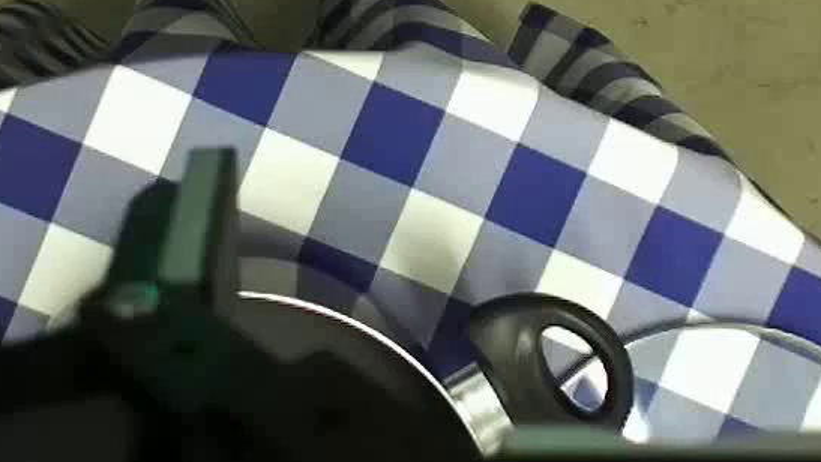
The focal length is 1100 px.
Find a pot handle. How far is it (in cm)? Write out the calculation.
Pixel: (509, 321)
Opposite edges: (478, 355), (630, 367)
Apparent size = sqrt((630 - 478)^2 + (367 - 355)^2) = 152 px
Physical size: about 7.4 cm
Depth = focal length * physical size / apparent size = 1100 * 7.4 / 152 = 53.6 cm
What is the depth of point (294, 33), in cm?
136.9
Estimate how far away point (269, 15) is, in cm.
136.2
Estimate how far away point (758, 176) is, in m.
1.437
